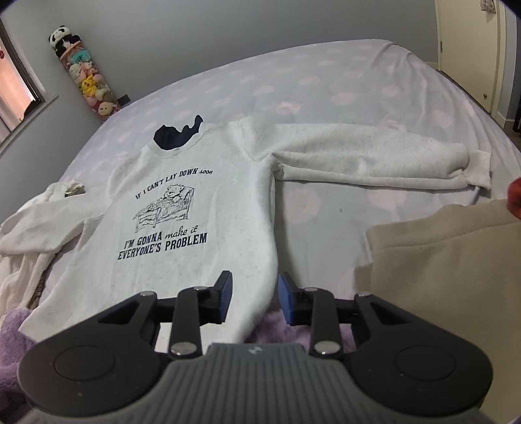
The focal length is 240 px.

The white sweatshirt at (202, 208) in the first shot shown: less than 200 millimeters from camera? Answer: no
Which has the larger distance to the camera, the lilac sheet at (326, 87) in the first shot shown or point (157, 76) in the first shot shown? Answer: That's point (157, 76) in the first shot shown.
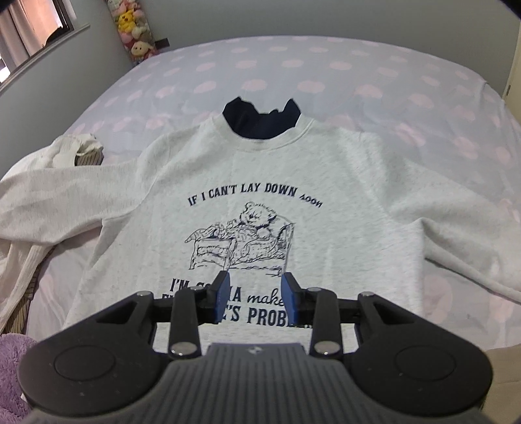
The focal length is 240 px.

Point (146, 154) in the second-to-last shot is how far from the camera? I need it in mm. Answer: Estimated at 620 millimeters.
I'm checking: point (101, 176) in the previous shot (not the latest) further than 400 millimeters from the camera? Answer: yes
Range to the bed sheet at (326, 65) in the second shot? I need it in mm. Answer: I'd estimate 640 millimeters.
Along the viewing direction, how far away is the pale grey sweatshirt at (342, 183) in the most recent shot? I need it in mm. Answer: The camera is 363 millimeters from the pale grey sweatshirt at (342, 183) in the most recent shot.
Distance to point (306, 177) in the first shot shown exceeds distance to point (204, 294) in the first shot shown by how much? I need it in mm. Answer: Roughly 325 millimeters farther from the camera.
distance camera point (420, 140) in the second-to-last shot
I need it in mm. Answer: Looks like 374 millimeters.
